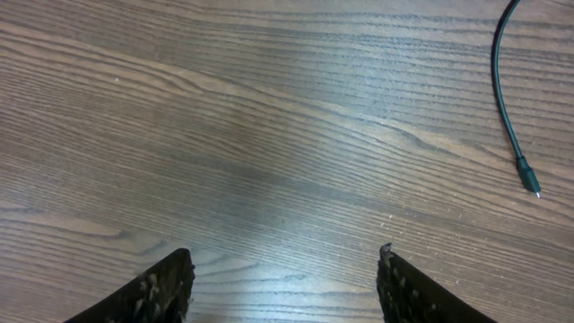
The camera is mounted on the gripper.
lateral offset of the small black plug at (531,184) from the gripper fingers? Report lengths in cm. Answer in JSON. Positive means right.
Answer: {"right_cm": 22.0}
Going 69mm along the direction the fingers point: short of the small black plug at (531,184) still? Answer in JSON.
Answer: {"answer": true}
